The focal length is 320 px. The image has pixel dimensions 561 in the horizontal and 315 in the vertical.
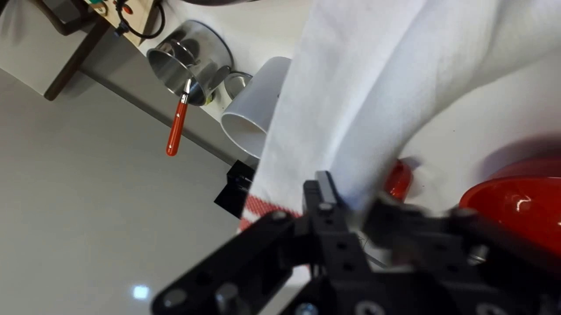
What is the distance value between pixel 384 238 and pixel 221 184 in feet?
4.221

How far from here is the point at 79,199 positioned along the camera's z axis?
119.4cm

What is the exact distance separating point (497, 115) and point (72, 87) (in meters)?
1.474

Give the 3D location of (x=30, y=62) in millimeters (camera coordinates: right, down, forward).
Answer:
(-935, -358, 1208)

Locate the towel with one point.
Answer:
(332, 100)

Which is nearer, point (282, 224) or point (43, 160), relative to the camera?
point (282, 224)

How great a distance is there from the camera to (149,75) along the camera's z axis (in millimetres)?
1379

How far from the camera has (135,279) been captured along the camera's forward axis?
1.177 m

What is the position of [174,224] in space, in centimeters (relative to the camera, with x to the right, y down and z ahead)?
(-41.8, 26.5, 126.8)

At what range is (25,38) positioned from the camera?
1190mm

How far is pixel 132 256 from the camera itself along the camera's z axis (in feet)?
3.918

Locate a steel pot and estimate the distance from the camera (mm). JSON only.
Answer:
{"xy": [210, 47], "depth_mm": 415}

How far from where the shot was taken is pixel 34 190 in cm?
116.0

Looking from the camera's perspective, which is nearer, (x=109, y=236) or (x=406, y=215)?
(x=406, y=215)

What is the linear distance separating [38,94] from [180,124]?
1.145m

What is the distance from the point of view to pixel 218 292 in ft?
0.282

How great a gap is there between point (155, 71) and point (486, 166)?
42.1 cm

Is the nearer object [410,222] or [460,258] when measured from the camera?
[460,258]

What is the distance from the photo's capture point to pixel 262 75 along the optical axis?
0.383 meters
